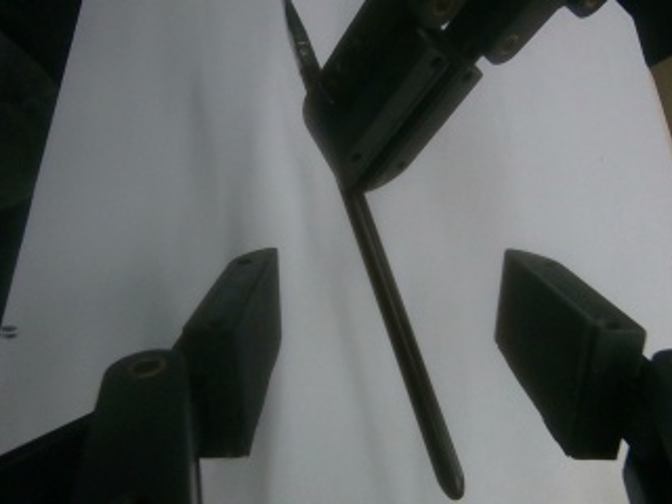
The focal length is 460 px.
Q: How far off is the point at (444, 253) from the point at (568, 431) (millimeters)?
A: 129
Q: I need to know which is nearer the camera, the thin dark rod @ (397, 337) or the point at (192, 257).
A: thin dark rod @ (397, 337)
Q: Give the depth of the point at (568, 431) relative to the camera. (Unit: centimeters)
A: 7.5
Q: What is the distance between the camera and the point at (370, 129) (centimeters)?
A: 10.3
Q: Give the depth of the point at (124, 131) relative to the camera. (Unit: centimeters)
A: 13.3
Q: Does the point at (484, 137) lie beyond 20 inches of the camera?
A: no
